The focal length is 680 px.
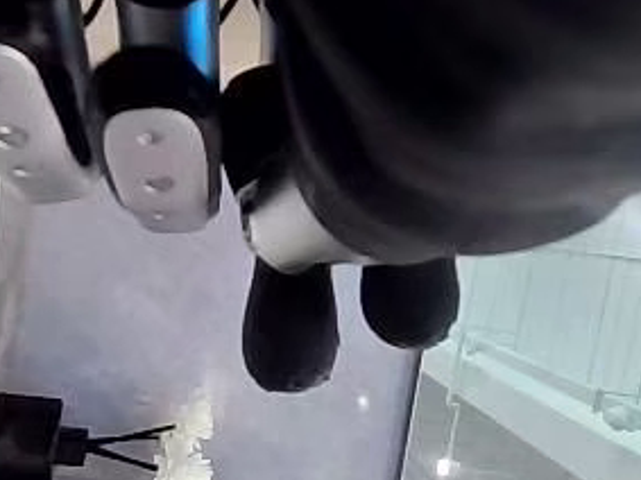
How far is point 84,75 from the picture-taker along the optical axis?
3.99 inches

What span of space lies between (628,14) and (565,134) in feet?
0.04

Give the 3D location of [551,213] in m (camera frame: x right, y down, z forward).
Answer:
(0.023, -0.002, 0.069)

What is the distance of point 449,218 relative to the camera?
71mm

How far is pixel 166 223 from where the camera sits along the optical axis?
0.12 metres

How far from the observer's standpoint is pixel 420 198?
6.9 cm

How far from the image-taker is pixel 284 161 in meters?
0.09

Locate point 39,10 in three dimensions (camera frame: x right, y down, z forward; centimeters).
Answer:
(-3.7, -3.0, 8.5)

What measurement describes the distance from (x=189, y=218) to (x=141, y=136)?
24mm

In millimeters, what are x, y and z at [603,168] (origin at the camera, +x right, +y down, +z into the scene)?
(25, -6, 62)

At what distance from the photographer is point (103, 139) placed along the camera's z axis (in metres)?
0.10

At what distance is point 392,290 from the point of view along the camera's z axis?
12.3 cm

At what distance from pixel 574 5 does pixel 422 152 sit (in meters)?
0.02

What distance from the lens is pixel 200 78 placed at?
99mm

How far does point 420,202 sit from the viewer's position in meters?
0.07
